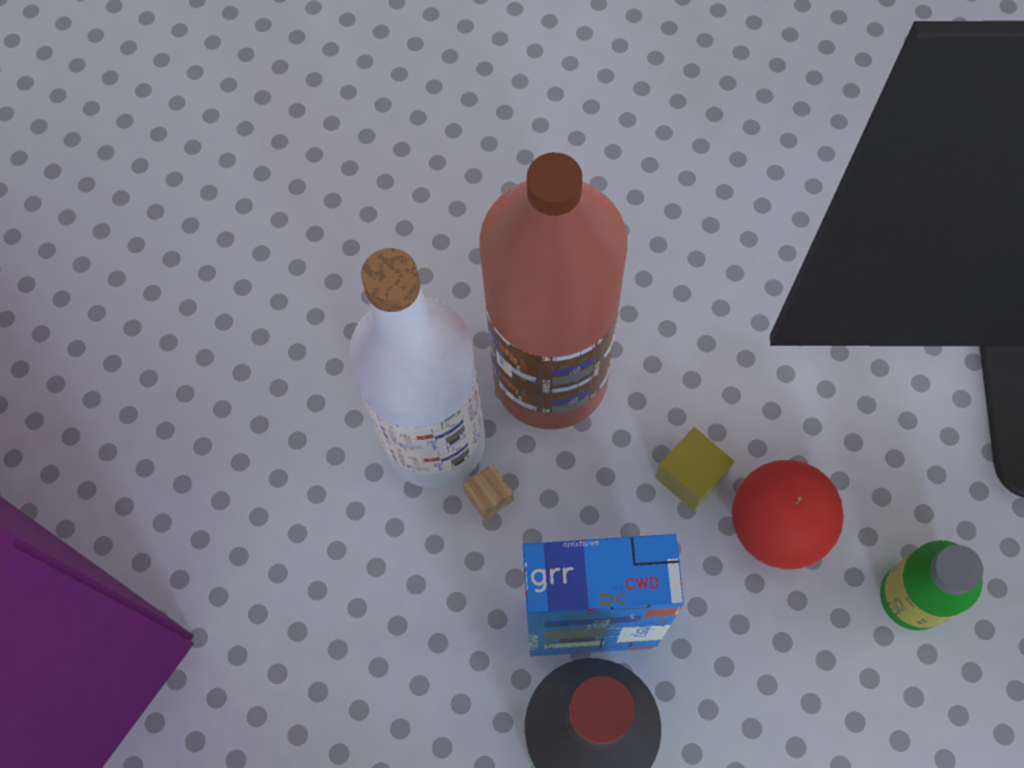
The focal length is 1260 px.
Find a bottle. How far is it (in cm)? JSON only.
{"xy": [552, 292], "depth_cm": 72.2}
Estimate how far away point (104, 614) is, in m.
0.732
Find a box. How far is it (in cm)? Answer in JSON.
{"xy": [601, 593], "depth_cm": 71.9}
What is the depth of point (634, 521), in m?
0.925
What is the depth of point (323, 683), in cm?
89.1
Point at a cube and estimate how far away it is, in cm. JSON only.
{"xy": [488, 492], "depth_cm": 90.7}
